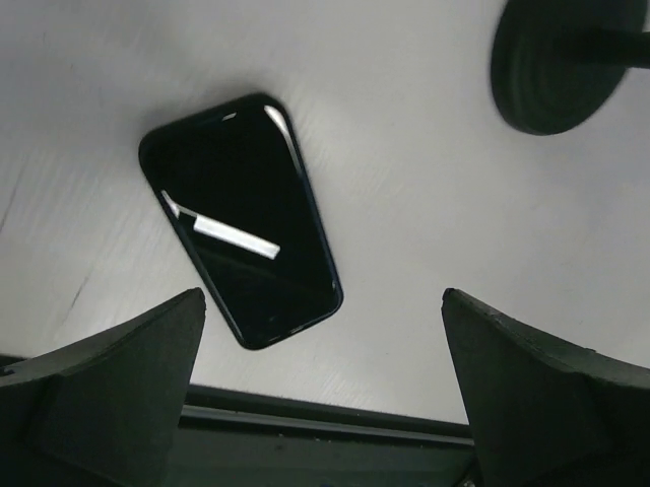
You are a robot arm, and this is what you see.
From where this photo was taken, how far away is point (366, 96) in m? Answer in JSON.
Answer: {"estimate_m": 0.22}
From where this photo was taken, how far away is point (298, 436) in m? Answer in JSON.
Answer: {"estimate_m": 0.35}
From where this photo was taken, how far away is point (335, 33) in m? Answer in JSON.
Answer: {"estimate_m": 0.20}
